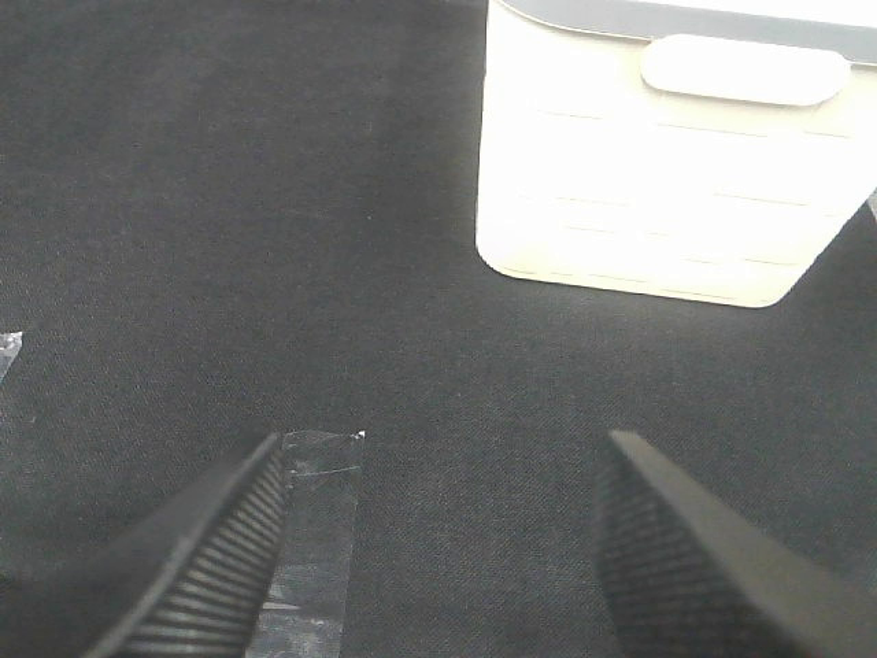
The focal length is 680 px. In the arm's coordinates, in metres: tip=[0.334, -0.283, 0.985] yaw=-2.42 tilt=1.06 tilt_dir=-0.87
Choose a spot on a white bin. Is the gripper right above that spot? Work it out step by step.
White bin: pixel (659, 165)
Going straight down, the gripper lands: below the image
Offset right in the image: about 0.130 m
Offset up in the image: about 0.243 m
Image right, in the arm's axes = (cos(yaw), sin(yaw)) = (cos(-2.42), sin(-2.42)) = (-0.751, -0.661)
Image up, in the arm's axes = (-sin(yaw), cos(yaw)) = (0.661, -0.751)
Move = offset right * image right + offset up * image up = 0.130 * (-0.751, -0.661) + 0.243 * (0.661, -0.751) = (0.063, -0.268) m
Target = tip + move = (0.334, -0.283) + (0.063, -0.268) = (0.397, -0.551) m
Distance to move = sqrt(0.063^2 + (-0.268)^2) = 0.275 m
Lined up (within 0.02 m)? 0.275 >= 0.02, so no
